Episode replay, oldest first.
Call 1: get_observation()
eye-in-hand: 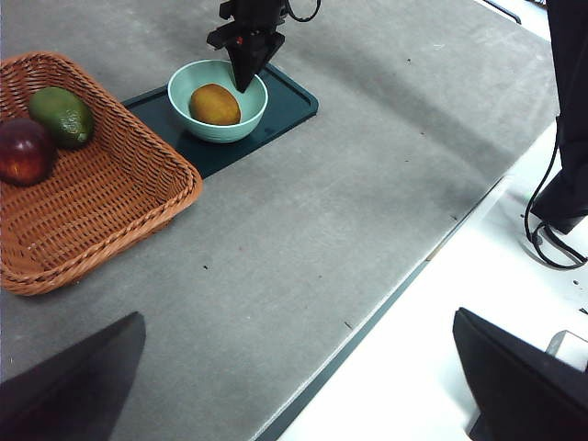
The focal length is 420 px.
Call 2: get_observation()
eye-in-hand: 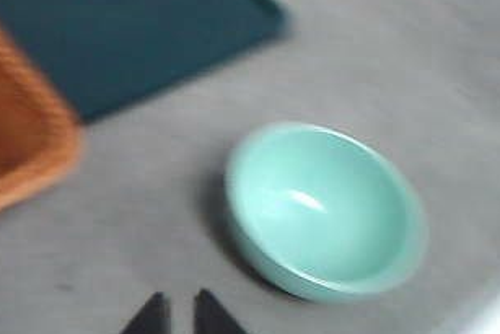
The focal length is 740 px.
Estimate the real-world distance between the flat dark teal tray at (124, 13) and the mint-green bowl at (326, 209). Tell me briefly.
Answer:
About 22.8 centimetres apart.
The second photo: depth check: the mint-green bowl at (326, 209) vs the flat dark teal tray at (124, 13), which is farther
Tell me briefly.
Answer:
It would be the flat dark teal tray.
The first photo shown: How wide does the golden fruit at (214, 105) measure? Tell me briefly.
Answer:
My estimate is 6.1 centimetres.
